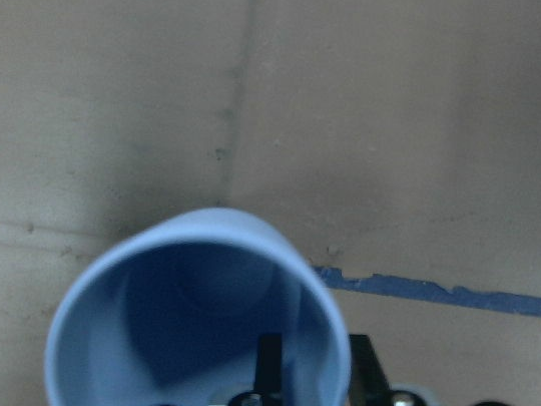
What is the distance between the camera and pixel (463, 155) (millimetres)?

222

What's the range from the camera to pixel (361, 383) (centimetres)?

12.9

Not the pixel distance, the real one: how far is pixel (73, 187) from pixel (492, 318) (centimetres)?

21.4

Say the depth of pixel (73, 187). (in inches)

8.7

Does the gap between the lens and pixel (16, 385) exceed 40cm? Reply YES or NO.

NO.

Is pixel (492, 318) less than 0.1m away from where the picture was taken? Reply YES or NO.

NO.

